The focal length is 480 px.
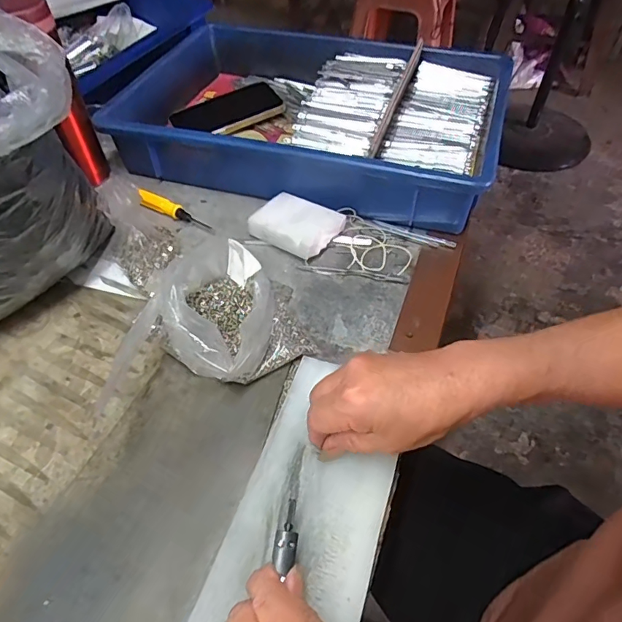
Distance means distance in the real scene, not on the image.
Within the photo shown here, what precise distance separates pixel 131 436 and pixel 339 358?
174mm

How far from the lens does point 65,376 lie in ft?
1.29

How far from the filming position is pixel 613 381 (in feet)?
0.97

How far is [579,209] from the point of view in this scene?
142.1 cm

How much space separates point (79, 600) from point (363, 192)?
0.41 m

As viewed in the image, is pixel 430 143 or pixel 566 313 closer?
pixel 430 143

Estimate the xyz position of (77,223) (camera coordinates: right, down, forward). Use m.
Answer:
(-0.202, -0.076, 0.414)

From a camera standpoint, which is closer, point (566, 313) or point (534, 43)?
point (566, 313)

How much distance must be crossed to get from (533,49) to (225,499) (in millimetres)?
2072

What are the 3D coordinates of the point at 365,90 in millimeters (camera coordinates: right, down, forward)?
(66, -268, 580)

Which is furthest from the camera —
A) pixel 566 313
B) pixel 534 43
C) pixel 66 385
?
pixel 534 43

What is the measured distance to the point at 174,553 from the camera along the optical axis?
30.8 centimetres

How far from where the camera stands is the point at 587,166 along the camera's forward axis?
156.2cm

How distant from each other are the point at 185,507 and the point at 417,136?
0.43 meters

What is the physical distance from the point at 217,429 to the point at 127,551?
3.82 inches

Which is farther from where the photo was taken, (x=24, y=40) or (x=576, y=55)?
(x=576, y=55)

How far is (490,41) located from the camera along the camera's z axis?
5.755 feet

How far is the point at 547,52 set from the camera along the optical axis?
1.78 m

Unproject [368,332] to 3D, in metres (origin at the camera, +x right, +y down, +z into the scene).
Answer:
(0.050, 0.019, 0.420)

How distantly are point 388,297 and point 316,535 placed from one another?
21.9cm

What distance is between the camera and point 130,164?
0.56 metres

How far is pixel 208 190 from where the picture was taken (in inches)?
21.57

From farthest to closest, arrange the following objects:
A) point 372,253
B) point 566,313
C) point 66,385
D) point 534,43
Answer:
point 534,43
point 566,313
point 372,253
point 66,385
